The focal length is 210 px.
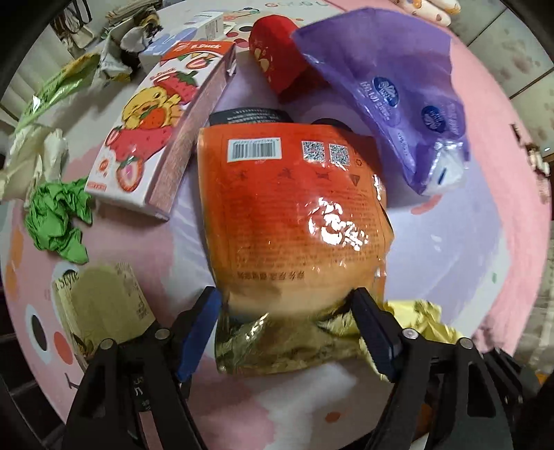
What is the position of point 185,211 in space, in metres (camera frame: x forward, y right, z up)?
(0.111, -0.056, 0.014)

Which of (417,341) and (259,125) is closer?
(417,341)

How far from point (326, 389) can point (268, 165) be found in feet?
0.441

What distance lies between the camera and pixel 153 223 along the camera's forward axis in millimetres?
107

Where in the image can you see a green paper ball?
[59,218]

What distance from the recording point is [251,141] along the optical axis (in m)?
0.100

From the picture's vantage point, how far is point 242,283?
3.81 inches

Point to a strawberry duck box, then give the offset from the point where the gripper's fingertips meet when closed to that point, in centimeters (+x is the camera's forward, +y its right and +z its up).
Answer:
(152, 138), offset (-4.7, -6.5, 8.3)

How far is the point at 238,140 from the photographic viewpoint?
0.099 m

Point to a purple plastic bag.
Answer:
(381,87)

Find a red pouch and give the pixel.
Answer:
[277, 59]

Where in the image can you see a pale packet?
(100, 305)

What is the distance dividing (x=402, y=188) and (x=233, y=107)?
0.423 ft

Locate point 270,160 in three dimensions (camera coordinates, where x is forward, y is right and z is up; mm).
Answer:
(99, -7, 37)

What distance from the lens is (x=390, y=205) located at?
0.418ft

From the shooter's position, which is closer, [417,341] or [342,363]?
[417,341]

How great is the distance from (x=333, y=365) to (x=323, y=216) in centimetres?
8.8

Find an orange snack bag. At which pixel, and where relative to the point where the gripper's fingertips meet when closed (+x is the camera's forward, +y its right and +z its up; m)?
(294, 208), offset (-0.035, 0.005, 0.047)

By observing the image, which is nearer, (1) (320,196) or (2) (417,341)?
(2) (417,341)

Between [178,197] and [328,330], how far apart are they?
11.1 cm

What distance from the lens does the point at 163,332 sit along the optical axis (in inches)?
2.60

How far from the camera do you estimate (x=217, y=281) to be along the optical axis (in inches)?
4.02

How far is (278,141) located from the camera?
101 millimetres
